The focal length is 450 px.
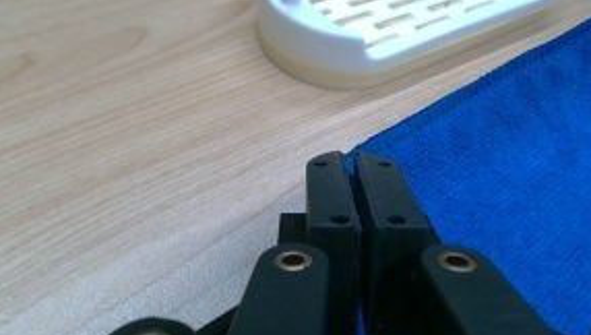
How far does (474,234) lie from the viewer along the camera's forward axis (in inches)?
5.23

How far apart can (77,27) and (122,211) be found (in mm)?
92

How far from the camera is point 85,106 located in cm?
15.6

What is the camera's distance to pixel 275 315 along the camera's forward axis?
0.198 feet

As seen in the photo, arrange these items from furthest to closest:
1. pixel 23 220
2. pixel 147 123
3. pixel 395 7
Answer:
1. pixel 395 7
2. pixel 147 123
3. pixel 23 220

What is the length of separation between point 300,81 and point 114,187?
0.080 metres

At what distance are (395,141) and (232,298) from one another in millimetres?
72

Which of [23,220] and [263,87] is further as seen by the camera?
[263,87]

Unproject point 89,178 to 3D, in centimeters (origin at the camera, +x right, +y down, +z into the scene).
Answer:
(-6.3, 0.4, 13.9)

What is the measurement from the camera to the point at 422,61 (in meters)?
0.187

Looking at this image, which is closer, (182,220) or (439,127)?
(182,220)

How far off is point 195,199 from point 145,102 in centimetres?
4.6

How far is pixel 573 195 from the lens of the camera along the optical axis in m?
0.155

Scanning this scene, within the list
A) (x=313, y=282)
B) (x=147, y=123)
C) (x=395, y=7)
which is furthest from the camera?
(x=395, y=7)

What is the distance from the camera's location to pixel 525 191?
152 millimetres

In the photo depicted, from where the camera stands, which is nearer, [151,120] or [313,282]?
[313,282]

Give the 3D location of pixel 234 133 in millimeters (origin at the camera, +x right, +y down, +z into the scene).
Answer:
(-21, -12, 157)

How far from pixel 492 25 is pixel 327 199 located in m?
0.159

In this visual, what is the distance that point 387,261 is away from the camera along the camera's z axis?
77 mm

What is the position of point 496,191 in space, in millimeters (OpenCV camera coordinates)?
(68, 8, 150)

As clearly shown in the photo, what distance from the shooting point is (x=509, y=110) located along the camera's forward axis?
171 millimetres

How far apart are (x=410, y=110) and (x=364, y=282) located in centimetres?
10.8

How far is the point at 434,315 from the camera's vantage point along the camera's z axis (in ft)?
0.211
